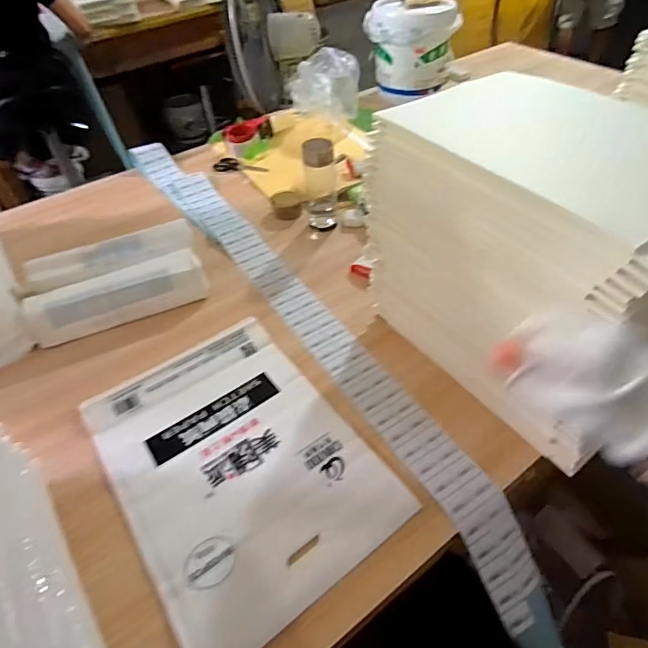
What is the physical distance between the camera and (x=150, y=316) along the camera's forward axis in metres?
0.886

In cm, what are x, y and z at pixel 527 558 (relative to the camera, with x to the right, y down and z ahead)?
(26.6, 30.5, 61.5)

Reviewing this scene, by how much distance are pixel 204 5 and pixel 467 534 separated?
2651 millimetres

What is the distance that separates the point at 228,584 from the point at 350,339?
0.410 metres

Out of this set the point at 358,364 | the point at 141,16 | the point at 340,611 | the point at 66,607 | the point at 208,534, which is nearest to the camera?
the point at 66,607

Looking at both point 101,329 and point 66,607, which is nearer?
point 66,607

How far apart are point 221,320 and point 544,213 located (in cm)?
57.7

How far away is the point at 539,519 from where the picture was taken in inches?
43.13

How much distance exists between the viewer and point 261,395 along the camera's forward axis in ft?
2.456

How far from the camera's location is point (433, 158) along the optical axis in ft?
1.884

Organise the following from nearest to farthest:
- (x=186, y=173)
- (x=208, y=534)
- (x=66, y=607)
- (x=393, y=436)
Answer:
(x=66, y=607) → (x=208, y=534) → (x=393, y=436) → (x=186, y=173)

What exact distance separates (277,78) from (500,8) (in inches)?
50.70

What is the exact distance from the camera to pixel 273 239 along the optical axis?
1.027 metres

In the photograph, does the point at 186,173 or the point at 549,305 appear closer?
the point at 549,305

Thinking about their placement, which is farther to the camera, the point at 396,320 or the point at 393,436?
the point at 396,320

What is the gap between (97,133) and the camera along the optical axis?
7.586 feet

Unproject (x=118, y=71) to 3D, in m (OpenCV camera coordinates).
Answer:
(-0.988, -1.219, 2.316)

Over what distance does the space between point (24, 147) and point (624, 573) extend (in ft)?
8.881

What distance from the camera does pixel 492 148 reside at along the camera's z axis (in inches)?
27.27

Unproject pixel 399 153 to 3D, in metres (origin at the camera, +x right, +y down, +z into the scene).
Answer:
(0.100, -0.224, 0.620)

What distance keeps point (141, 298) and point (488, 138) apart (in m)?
0.641

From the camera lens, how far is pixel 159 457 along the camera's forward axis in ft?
2.264

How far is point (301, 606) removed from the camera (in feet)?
1.825
